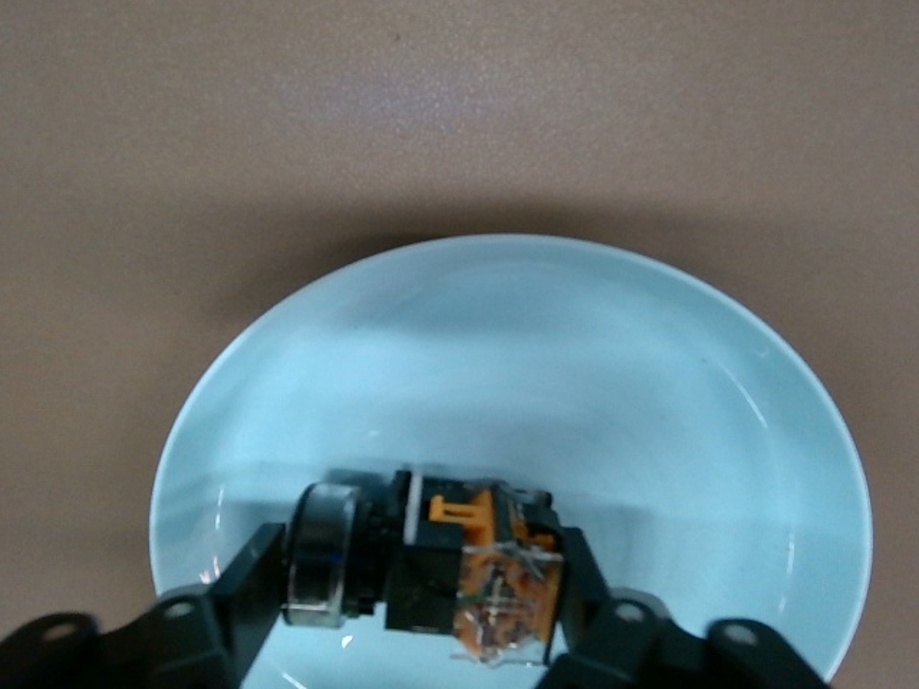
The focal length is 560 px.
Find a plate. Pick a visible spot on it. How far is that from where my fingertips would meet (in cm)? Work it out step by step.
Where the fingertips would meet: at (426, 548), depth ≈ 16.4 cm
Plate: at (576, 369), depth ≈ 13.9 cm
Ahead = object depth - fingertip depth = 13.9 - 16.4 = -2.5 cm
Right of the fingertips ≈ 3.9 cm
Down from the fingertips ≈ -5.4 cm
Total distance = √(ahead² + right² + down²) = √((-2.5)² + 3.9² + (-5.4)²) = 7.1 cm
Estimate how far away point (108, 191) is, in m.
0.133
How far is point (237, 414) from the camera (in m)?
0.141
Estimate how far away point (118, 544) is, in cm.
16.4
